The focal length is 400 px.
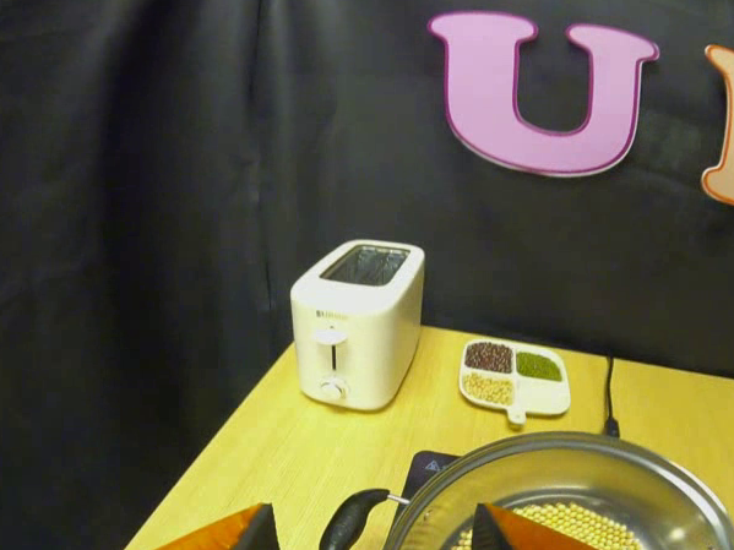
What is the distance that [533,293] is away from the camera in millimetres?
501

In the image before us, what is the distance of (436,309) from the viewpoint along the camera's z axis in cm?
56.6

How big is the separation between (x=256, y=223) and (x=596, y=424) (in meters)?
0.58

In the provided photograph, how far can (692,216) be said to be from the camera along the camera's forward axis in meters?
0.36

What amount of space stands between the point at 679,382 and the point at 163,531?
611 millimetres

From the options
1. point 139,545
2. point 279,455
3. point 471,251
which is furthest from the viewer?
point 471,251

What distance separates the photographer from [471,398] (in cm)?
37.7

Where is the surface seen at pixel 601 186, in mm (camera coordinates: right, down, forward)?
(280, -136, 409)

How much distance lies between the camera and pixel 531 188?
0.46m

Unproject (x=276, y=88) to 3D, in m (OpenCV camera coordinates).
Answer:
(-0.143, -0.350, 0.560)

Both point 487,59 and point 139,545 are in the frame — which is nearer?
point 139,545

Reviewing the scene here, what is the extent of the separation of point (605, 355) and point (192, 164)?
0.76 metres

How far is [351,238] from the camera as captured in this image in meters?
0.58

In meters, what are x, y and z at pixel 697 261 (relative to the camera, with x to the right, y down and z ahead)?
(0.414, -0.046, 0.367)

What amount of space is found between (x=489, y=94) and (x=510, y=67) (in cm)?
5.2

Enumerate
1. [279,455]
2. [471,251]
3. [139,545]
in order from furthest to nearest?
[471,251]
[279,455]
[139,545]

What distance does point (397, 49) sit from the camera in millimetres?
474

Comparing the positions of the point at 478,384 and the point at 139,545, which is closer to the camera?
the point at 139,545

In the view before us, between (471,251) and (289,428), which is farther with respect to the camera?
(471,251)

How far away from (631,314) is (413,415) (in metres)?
0.34

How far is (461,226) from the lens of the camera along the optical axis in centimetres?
51.3

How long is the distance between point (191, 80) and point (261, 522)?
0.75m

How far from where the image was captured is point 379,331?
1.151 feet
